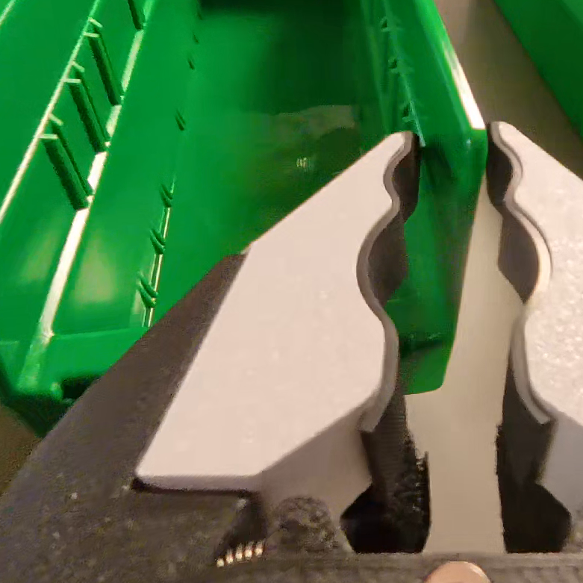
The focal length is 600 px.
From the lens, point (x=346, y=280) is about 3.6 inches away.
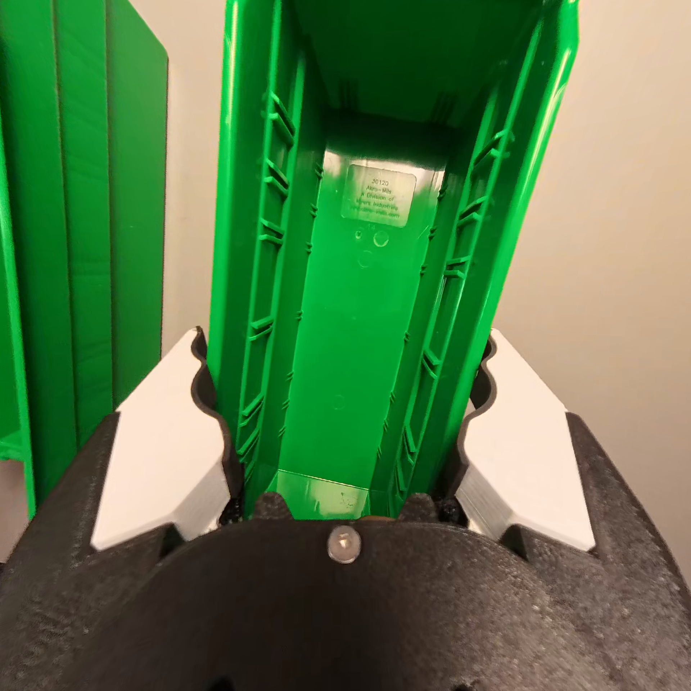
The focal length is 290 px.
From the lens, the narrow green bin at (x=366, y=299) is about 7.1 inches away.
